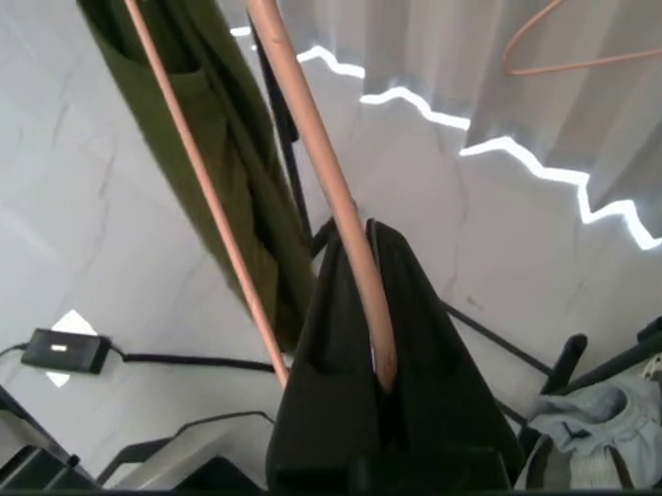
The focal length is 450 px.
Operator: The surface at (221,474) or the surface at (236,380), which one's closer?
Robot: The surface at (221,474)
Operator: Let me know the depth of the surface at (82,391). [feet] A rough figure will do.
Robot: About 4 feet
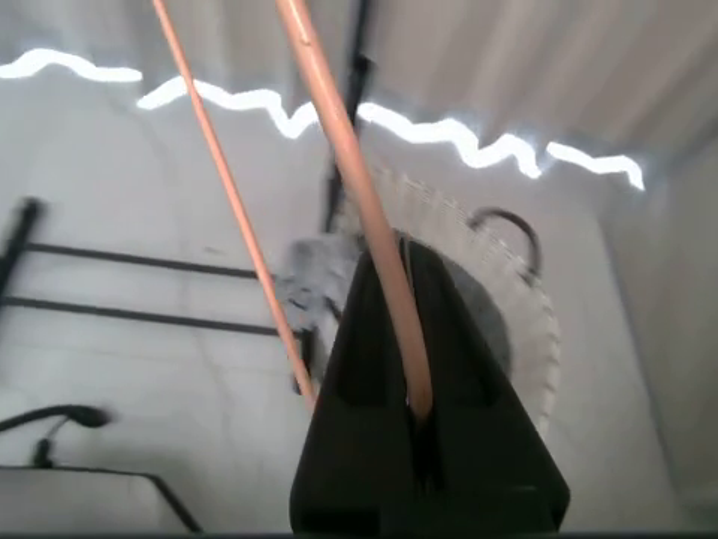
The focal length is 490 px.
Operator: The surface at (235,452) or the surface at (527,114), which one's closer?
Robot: The surface at (235,452)
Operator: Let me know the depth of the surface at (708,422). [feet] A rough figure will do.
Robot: About 4 feet
